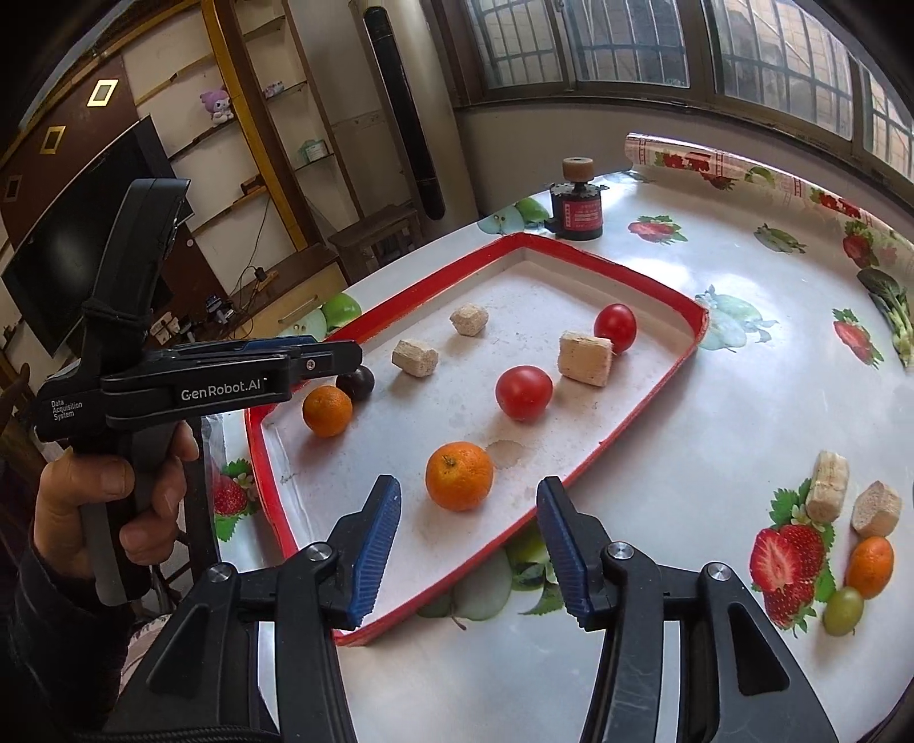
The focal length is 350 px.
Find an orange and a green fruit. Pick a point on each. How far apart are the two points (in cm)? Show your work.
Orange: at (458, 473), depth: about 16.7 cm
Green fruit: at (341, 310), depth: about 32.8 cm
Gap across the image: about 17.1 cm
Depth gap = 32.8 - 16.7 = 16.1 cm
Total distance = sqrt(gap across the image^2 + depth gap^2) = sqrt(17.1^2 + 16.1^2) = 23.5 cm
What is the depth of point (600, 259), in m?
0.262
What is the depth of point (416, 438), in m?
0.221
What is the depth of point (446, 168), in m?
1.649
